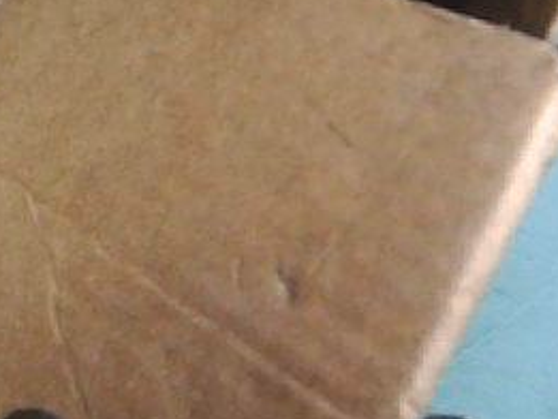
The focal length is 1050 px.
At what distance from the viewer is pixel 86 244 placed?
0.489ft

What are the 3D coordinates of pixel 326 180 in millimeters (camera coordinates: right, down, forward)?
(6, -3, 126)

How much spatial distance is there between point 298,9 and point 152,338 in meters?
0.046

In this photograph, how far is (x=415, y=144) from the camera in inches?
4.70

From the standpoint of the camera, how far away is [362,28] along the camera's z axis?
0.421 feet

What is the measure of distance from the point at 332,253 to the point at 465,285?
0.017 metres

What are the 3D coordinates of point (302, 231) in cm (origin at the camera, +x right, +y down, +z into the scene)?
(0.3, 0.3, 12.5)

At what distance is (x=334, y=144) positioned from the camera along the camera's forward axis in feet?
0.414

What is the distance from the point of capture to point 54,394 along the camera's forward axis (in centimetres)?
14.4

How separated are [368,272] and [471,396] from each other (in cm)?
11.2

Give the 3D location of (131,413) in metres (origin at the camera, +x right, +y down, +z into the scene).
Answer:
(-0.019, 0.026, 0.134)

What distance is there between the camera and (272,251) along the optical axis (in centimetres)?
12.8

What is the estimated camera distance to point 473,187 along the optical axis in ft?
0.373

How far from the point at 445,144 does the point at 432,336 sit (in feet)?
0.070

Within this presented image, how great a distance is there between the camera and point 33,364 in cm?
14.9

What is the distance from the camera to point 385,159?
0.121 meters
